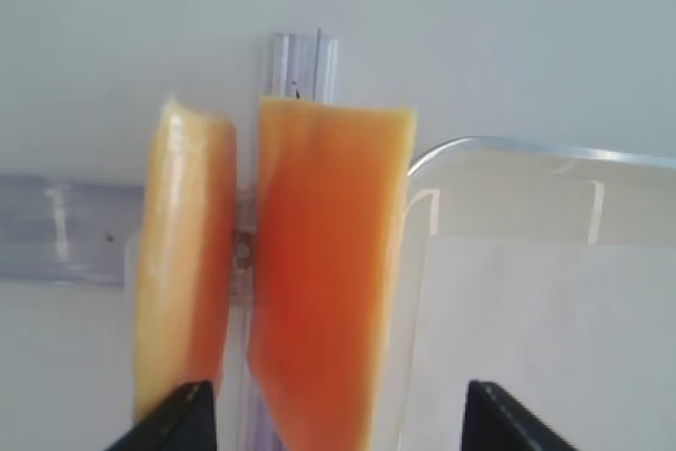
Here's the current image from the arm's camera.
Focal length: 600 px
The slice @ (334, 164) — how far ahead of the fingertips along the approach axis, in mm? roughly 25 mm
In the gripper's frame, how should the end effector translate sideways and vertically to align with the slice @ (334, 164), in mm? 1 mm to the left and 44 mm up
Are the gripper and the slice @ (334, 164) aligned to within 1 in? no
